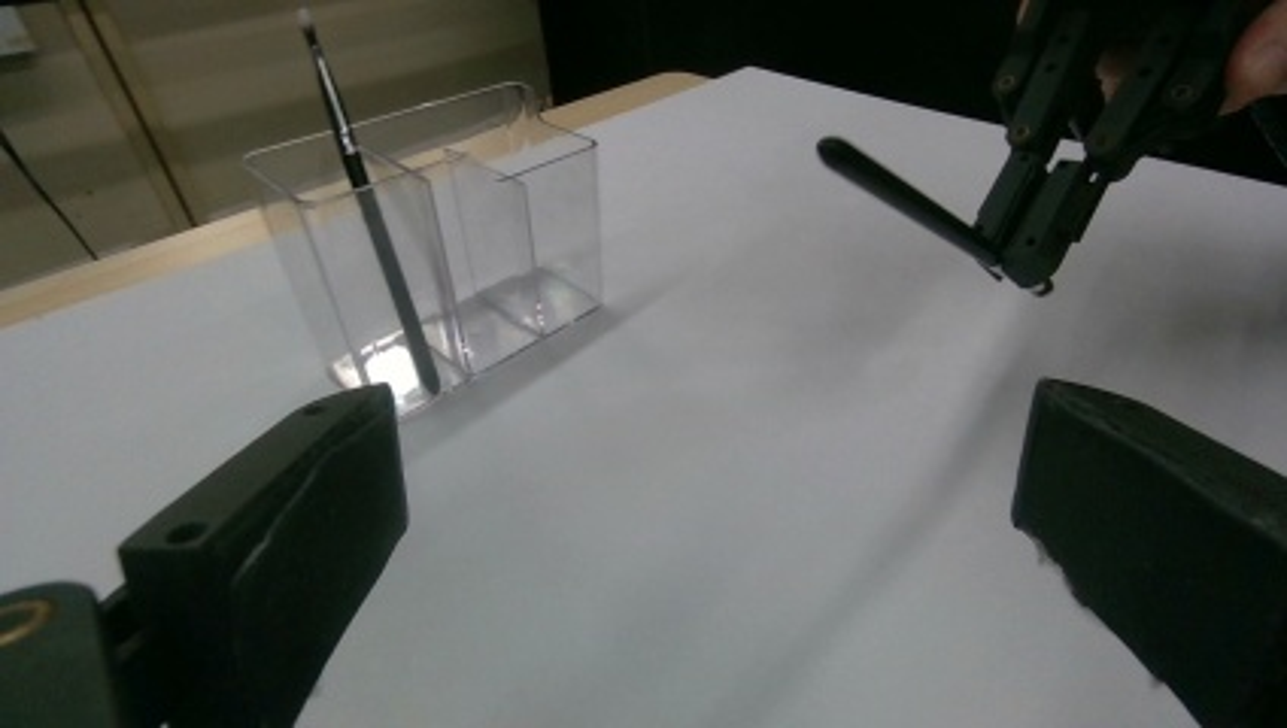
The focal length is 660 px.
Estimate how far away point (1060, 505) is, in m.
0.082
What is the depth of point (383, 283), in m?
0.239
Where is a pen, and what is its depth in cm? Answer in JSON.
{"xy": [380, 241], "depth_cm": 23.0}
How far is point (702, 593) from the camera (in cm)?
21.3
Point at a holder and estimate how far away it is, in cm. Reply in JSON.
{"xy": [481, 192], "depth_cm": 25.2}
